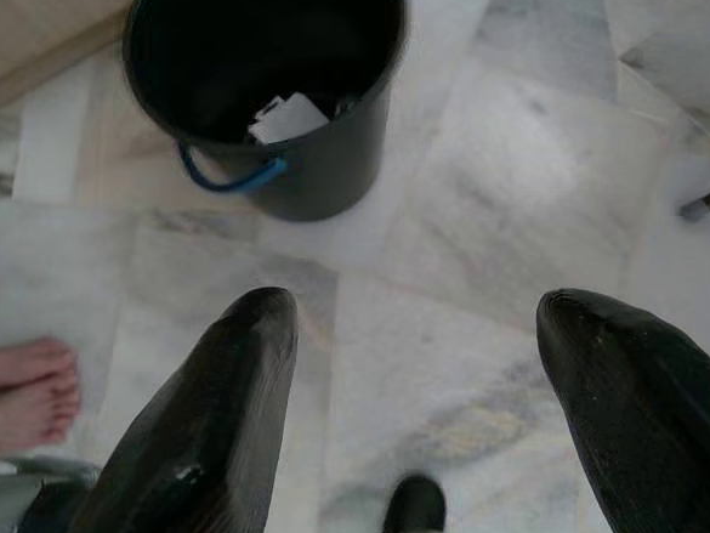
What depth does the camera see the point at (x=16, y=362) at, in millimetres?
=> 684mm
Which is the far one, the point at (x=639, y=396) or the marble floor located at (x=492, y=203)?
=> the marble floor located at (x=492, y=203)
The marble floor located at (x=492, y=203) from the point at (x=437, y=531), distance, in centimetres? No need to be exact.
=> 44cm
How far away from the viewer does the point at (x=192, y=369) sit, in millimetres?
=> 67mm
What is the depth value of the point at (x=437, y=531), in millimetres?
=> 575mm
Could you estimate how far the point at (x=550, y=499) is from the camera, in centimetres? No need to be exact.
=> 61cm
